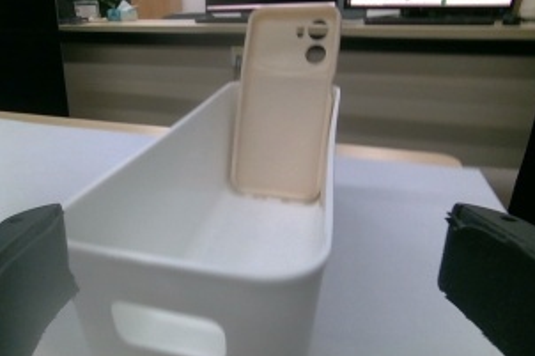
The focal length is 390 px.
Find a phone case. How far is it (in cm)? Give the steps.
Location: (291, 52)
Endpoints: (274, 195), (297, 5)
Size in pixels = √((297 - 274)² + (195 - 5)²) = 191 px
Actual size ≈ 16.8 cm
Distance = focal length × actual size / size in pixels = 390 × 16.8 / 191 = 34.3 cm
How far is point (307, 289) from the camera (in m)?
0.109
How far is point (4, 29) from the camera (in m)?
1.370
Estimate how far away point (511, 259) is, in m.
0.071
